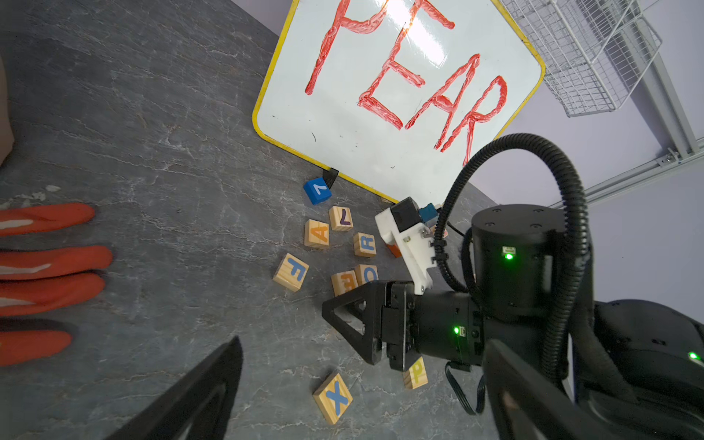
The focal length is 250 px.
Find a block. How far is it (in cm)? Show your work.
Pixel: (316, 234)
Edge pixels: (316, 247), (317, 221)
Span in pixels = √((317 - 316)² + (247 - 221)²) = 26 px
Actual span ≈ 3.3 cm
Distance from the camera = focal length · actual span / span in pixels = 250 · 3.3 / 26 = 31.7 cm
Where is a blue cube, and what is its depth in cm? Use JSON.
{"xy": [318, 191], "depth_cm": 35.5}
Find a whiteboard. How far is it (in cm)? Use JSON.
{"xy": [400, 113], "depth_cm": 36.0}
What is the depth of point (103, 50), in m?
0.274
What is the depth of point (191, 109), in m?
0.307
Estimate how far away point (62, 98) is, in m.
0.234
